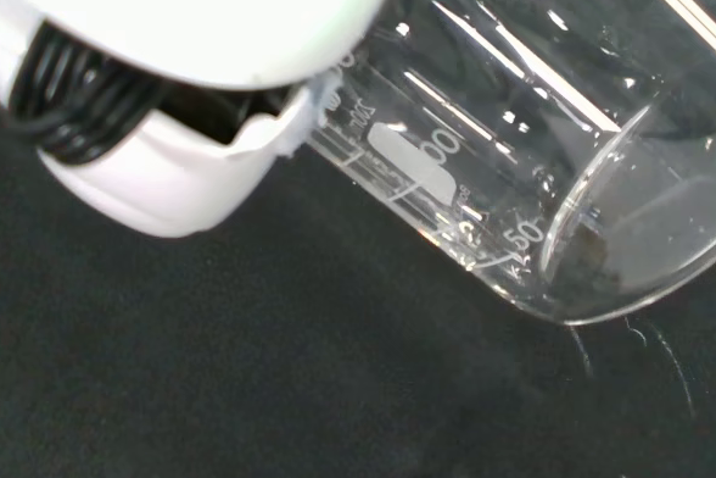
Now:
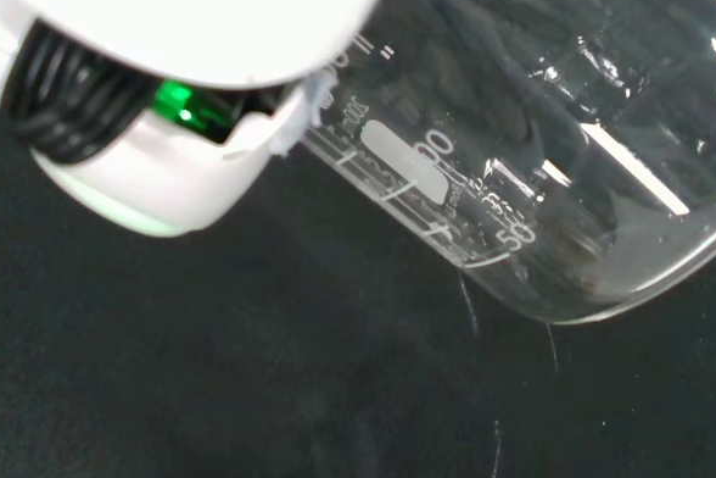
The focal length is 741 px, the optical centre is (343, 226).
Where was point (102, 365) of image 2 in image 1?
[181, 409]
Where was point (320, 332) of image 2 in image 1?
[408, 373]
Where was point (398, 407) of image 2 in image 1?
[504, 459]
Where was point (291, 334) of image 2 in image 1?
[376, 375]
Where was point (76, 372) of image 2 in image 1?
[155, 417]
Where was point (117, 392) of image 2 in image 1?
[196, 438]
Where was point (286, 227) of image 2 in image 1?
[363, 261]
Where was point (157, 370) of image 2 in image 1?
[236, 414]
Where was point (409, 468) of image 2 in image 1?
out of view
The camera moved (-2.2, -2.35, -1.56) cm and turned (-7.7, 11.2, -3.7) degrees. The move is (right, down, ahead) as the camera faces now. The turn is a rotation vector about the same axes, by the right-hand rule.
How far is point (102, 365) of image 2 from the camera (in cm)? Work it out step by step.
In image 1: (181, 409)
Lens distortion: small
With the camera's turn undone = (181, 409) rotated by (7.7, -11.2, 3.7) degrees = (17, 298)
Disparity in x = 17 - 102 = -85 px
Pixels from centre = 17 - 343 = -326 px
Depth = (focal length * move right - pixels from centre * move ahead) / disparity = (741 * (-2.2) - (-326) * (-1.56)) / (-85) = (-1630.2 - 508.56) / (-85) = -2138.76 / (-85) = 25.2 cm
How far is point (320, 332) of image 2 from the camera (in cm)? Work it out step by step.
In image 1: (408, 373)
Lens distortion: small
With the camera's turn undone = (408, 373) rotated by (7.7, -11.2, 3.7) degrees = (256, 271)
Disparity in x = 256 - 320 = -64 px
Pixels from centre = 256 - 343 = -87 px
Depth = (focal length * move right - pixels from centre * move ahead) / disparity = (741 * (-2.2) - (-87) * (-1.56)) / (-64) = (-1630.2 - 135.72) / (-64) = -1765.92 / (-64) = 27.6 cm
